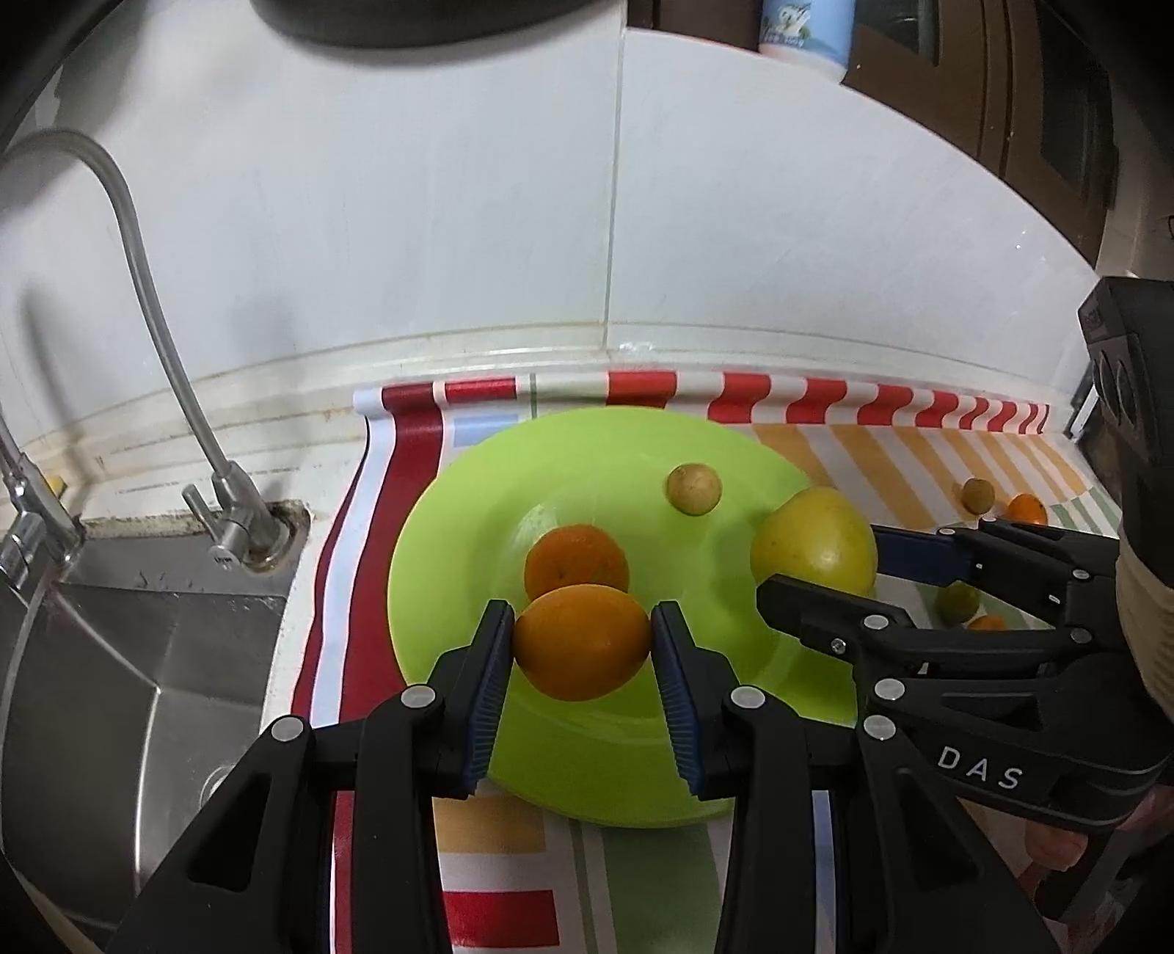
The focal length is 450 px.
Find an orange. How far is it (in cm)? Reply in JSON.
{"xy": [584, 641], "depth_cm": 10.7}
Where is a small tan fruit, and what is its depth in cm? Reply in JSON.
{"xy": [692, 489], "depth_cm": 21.5}
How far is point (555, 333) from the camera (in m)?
0.26
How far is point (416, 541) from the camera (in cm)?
19.2
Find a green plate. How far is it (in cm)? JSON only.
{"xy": [456, 558], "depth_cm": 19.3}
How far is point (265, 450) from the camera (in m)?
0.26
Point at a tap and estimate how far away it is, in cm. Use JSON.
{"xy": [235, 544], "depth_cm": 18.5}
